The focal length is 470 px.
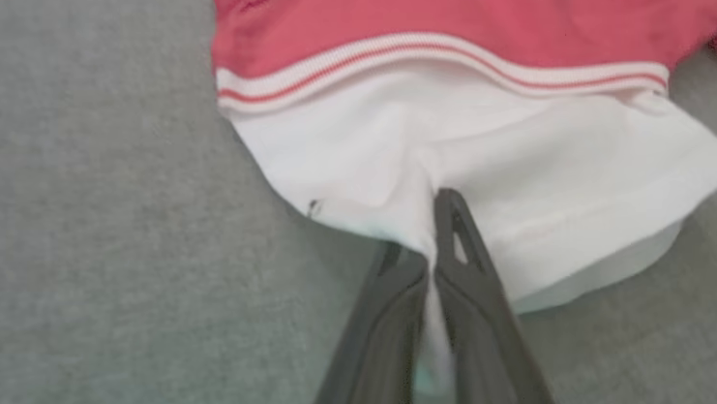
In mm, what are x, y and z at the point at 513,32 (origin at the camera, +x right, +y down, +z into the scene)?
(61, -67, 177)

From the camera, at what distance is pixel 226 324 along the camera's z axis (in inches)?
4.50

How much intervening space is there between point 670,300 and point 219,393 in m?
0.12

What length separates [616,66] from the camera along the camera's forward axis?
0.17 meters

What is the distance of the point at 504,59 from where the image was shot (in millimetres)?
162

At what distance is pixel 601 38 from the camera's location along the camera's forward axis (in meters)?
0.18

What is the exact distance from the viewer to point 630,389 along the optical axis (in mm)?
112

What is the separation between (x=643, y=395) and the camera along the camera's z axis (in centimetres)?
11.2

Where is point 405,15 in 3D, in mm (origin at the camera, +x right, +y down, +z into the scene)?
(17, -68, 168)

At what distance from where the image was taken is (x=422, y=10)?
0.558 ft

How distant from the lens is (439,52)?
154mm

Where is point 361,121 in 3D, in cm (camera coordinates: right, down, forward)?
(0.1, -2.5, 14.4)

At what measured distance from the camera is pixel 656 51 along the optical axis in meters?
0.17
